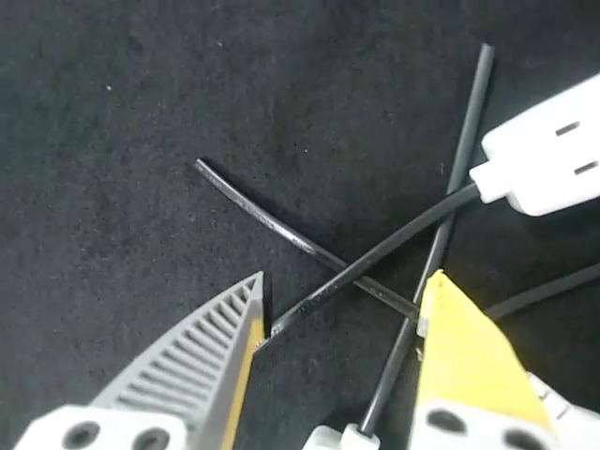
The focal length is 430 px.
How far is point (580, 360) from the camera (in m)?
0.136
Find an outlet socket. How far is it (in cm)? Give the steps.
Location: (552, 156)
Edge pixels: (526, 109), (574, 204)
Span in pixels = sqrt((574 - 526)**2 + (204 - 109)**2) = 106 px
Physical span ~ 2.9 cm
Distance = focal length * physical span / span in pixels = 430 * 2.9 / 106 = 11.8 cm
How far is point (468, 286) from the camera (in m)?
0.141
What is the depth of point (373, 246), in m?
0.145
